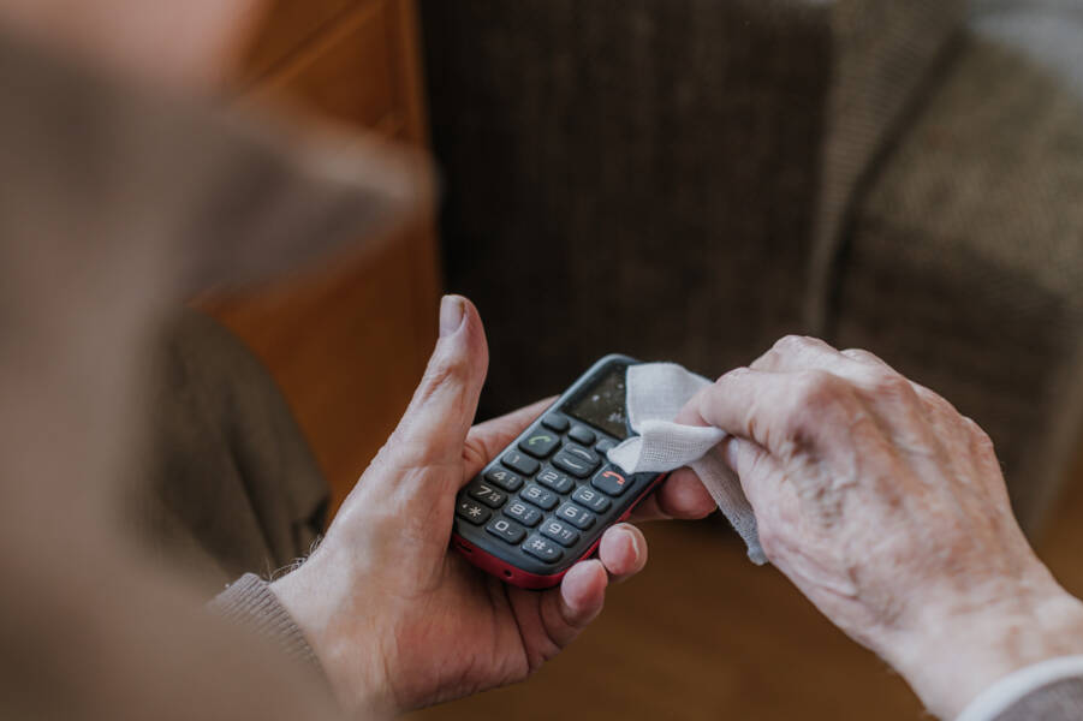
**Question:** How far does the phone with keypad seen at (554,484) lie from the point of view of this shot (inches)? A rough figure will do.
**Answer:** Maybe 28in.

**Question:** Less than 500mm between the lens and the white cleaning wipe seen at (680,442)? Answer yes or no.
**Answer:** no

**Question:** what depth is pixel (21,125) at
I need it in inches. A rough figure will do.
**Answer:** Roughly 16in from the viewpoint.

